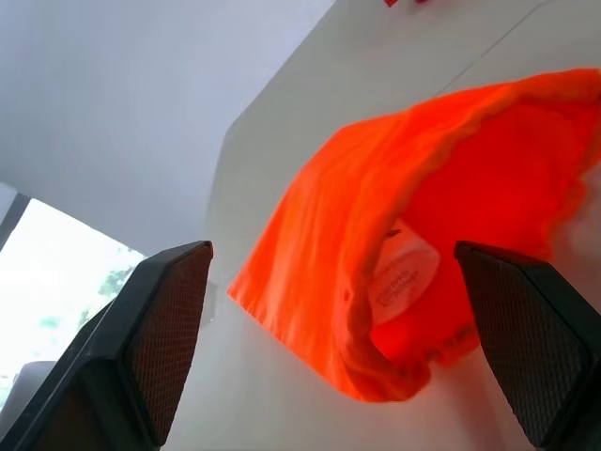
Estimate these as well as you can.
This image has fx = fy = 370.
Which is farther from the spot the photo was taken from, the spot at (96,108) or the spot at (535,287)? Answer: The spot at (96,108).
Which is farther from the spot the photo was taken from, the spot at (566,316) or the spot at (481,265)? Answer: The spot at (481,265).
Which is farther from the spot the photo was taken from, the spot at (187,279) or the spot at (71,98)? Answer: The spot at (71,98).
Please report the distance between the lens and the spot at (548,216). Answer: 11.6cm.
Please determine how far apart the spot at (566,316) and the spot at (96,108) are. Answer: 100.5cm.
